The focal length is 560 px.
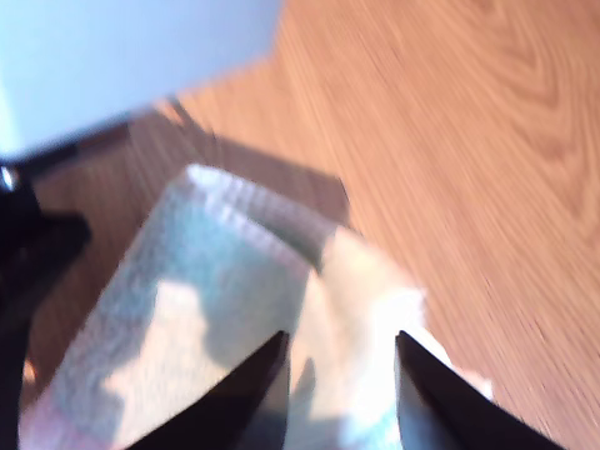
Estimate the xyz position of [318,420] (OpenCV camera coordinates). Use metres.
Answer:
(0.007, 0.073, 0.212)

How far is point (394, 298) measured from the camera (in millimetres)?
239

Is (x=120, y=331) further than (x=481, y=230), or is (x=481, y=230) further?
(x=481, y=230)

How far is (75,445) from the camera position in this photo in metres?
0.197

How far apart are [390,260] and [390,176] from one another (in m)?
0.041

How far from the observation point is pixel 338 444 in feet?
0.687

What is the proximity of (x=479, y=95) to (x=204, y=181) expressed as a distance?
0.144m

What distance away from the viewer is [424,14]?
29.4cm

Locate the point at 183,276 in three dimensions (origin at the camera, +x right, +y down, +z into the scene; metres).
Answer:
(-0.045, 0.020, 0.221)

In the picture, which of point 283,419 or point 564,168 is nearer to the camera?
point 283,419

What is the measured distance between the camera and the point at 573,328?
0.248m

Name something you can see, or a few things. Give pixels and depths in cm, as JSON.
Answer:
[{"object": "towel", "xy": [339, 303], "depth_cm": 23.0}]

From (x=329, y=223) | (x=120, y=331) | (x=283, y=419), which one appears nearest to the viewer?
(x=283, y=419)

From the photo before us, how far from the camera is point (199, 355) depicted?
212 millimetres

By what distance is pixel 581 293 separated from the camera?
0.253 m

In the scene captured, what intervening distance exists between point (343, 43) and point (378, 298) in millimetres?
131

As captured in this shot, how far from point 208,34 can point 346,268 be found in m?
0.178

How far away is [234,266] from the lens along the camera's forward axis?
0.738 feet
